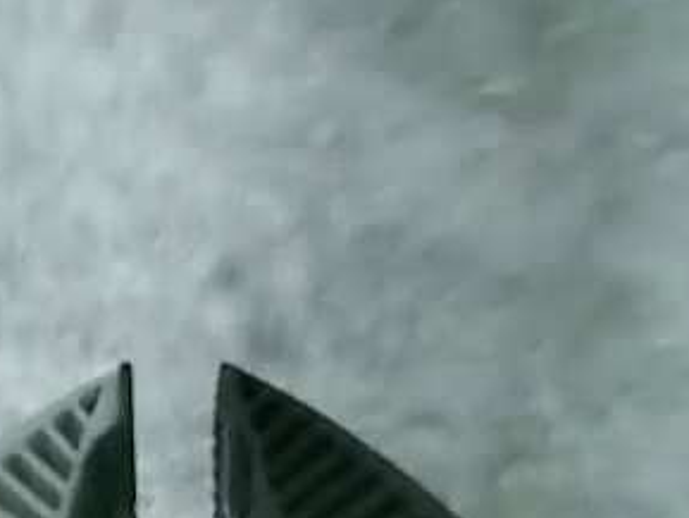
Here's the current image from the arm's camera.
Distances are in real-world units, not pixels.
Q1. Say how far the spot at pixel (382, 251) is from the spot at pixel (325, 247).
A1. 1 centimeter.

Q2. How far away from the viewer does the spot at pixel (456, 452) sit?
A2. 24 centimeters.

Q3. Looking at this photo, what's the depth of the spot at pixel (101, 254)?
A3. 21 centimeters.

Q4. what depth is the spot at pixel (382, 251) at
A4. 22 centimeters.

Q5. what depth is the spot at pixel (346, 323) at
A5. 23 centimeters.

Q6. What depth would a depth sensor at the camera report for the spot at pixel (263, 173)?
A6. 21 centimeters.

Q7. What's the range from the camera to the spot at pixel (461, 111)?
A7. 21 centimeters.

